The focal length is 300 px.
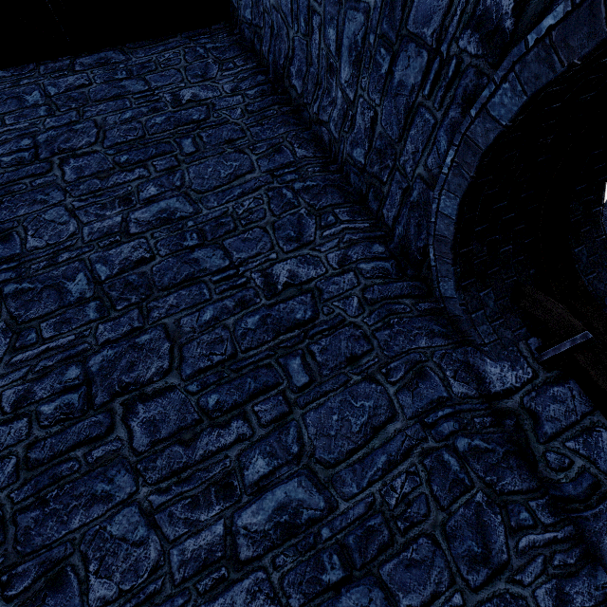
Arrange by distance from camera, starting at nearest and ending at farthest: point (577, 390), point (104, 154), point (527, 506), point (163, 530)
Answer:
point (163, 530)
point (527, 506)
point (577, 390)
point (104, 154)

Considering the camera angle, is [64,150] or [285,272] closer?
[285,272]

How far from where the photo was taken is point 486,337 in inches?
119

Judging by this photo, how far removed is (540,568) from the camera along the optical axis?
2490mm

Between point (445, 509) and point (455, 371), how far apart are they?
4.06 ft

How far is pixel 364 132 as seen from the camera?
11.6 feet

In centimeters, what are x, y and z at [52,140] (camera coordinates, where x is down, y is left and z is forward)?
(-225, 347, 420)

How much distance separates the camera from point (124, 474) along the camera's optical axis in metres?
2.62

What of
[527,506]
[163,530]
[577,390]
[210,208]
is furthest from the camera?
[210,208]

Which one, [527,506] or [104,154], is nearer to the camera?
[527,506]

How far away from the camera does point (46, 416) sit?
109 inches

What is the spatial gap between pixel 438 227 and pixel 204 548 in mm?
3434

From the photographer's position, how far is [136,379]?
9.66 feet

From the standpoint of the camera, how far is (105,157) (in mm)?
4109

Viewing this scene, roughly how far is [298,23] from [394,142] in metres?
2.23

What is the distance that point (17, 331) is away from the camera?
3.09m

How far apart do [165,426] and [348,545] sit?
1873 mm

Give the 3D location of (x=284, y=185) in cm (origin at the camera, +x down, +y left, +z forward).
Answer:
(-158, 26, 405)

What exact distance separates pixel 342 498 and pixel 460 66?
3487 millimetres

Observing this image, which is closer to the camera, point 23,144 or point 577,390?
point 577,390

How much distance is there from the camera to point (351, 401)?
296 centimetres

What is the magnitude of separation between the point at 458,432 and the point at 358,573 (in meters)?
1.47

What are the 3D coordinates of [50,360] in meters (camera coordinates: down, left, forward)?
(0.56, 2.48, 2.98)
